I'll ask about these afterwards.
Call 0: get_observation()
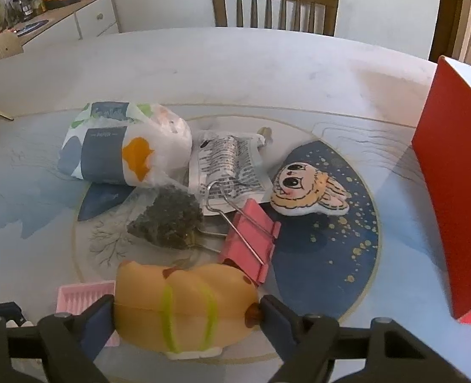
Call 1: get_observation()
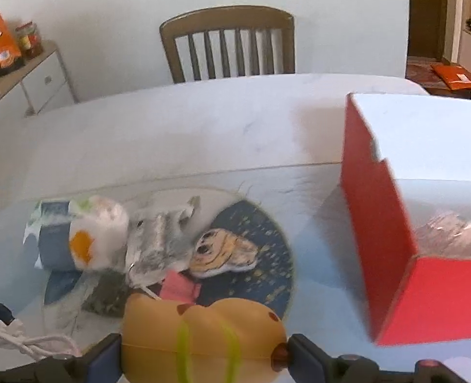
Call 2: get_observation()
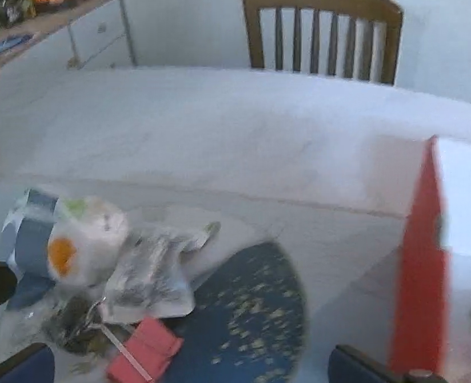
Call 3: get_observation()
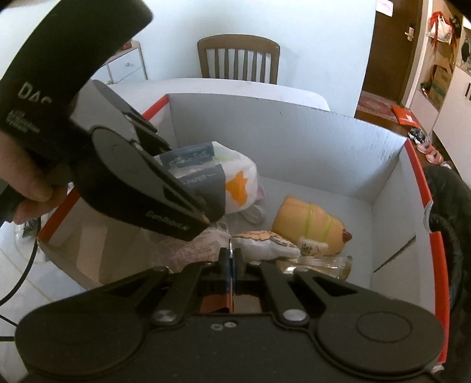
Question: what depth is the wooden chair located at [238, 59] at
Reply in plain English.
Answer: Along the camera's viewing axis, the wooden chair located at [238, 59] is 99.8 cm out.

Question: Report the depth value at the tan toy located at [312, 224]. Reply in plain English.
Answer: From the lens, the tan toy located at [312, 224] is about 18.4 cm away.

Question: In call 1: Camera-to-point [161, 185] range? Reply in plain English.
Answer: In camera coordinates, point [161, 185] has a depth of 43.5 cm.

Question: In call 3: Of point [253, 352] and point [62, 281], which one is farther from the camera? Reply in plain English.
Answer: When point [62, 281] and point [253, 352] are compared by camera distance, the farther is point [62, 281].

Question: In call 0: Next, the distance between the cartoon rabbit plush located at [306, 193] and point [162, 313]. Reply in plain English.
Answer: The estimated distance from point [162, 313] to the cartoon rabbit plush located at [306, 193] is 14.1 cm.

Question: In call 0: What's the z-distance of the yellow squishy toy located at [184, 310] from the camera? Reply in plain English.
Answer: The depth at the yellow squishy toy located at [184, 310] is 11.3 cm.

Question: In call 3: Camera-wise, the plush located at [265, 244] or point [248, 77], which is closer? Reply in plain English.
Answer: Out of the plush located at [265, 244] and point [248, 77], closest to the camera is the plush located at [265, 244].

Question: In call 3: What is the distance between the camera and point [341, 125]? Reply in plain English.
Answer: Along the camera's viewing axis, point [341, 125] is 19.3 cm out.

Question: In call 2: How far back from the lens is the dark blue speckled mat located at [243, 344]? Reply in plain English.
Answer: In camera coordinates, the dark blue speckled mat located at [243, 344] has a depth of 28.5 cm.

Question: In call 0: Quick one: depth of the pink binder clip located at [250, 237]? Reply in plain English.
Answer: The pink binder clip located at [250, 237] is at a depth of 20.5 cm.

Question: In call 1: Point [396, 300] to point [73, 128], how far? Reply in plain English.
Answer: Point [396, 300] and point [73, 128] sit about 59.2 cm from each other.

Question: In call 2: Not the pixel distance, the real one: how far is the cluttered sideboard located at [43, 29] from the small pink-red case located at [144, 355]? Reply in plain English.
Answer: The actual distance between the cluttered sideboard located at [43, 29] and the small pink-red case located at [144, 355] is close to 98.1 cm.

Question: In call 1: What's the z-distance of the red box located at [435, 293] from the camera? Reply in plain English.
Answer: The red box located at [435, 293] has a depth from the camera of 19.7 cm.

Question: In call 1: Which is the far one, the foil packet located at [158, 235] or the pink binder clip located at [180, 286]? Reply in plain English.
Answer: Of the foil packet located at [158, 235] and the pink binder clip located at [180, 286], the more distant from the viewpoint is the foil packet.

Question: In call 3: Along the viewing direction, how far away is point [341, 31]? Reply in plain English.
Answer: The camera sees point [341, 31] at a depth of 72.4 cm.

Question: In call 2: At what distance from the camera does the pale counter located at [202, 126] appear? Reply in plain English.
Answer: Looking through the camera, the pale counter located at [202, 126] is about 52.3 cm away.

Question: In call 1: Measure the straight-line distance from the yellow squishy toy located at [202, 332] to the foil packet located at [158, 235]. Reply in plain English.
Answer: The distance from the yellow squishy toy located at [202, 332] to the foil packet located at [158, 235] is 24.1 cm.

